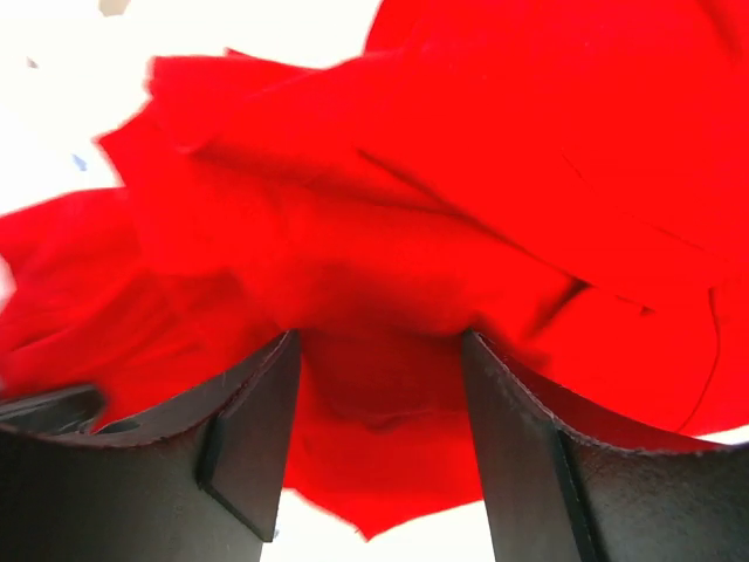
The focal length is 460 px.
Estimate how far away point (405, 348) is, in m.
0.153
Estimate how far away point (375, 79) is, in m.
0.122
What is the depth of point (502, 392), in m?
0.103
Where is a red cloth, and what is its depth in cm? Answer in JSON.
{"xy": [521, 172], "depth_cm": 12.9}
